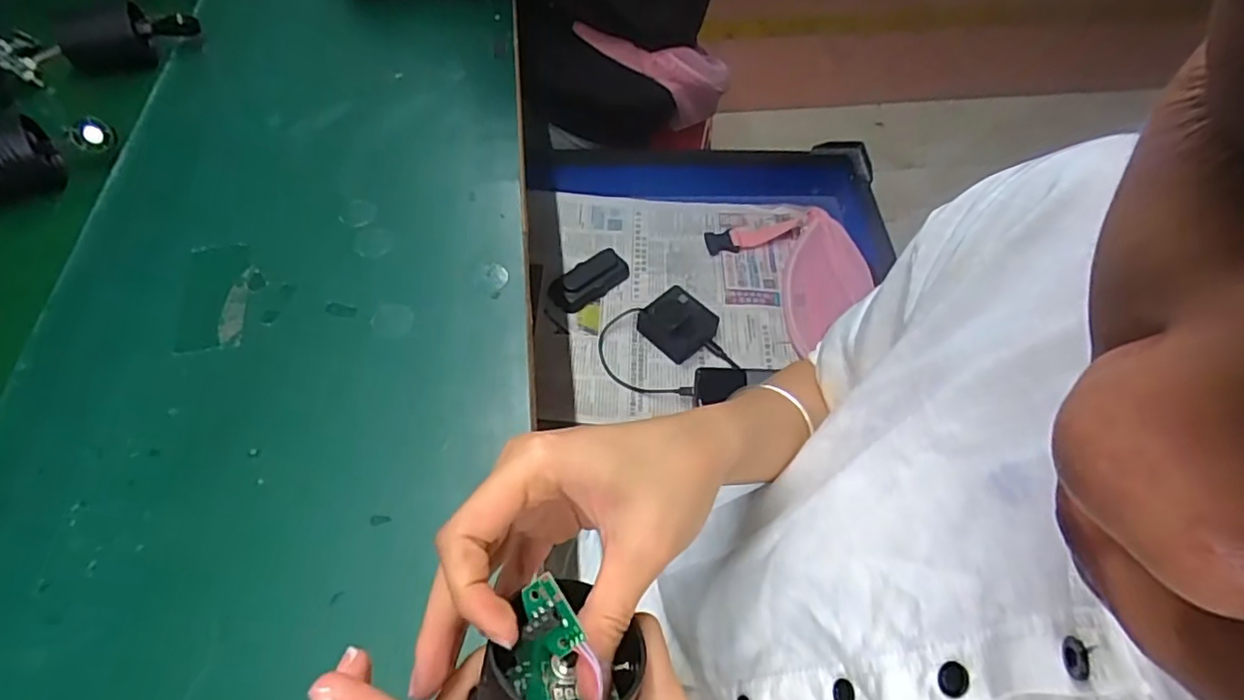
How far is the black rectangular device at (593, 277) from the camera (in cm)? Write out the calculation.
Edge pixels: (554, 304), (622, 258)
Actual size ≈ 10.5 cm
Size in the image = √((622 - 554)² + (304 - 258)²) = 82 px
Focal length ≈ 620 px
Depth = focal length · actual size / size in the image = 620 · 10.5 / 82 = 79.4 cm
